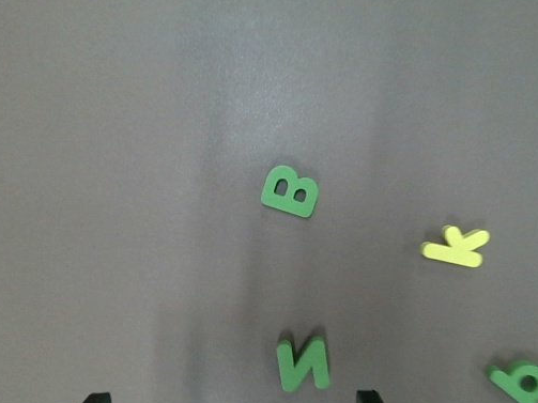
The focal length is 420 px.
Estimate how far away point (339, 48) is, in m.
0.229
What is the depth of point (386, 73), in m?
0.230
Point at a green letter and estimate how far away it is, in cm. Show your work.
Location: (313, 358)
Opposite edges: (279, 366), (326, 362)
Size in pixels = sqrt((326 - 279)^2 + (366 - 362)^2) = 47 px
Real size ≈ 2.9 cm
Distance from the camera = focal length * real size / size in pixels = 420 * 2.9 / 47 = 25.9 cm
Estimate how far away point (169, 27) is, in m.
0.232
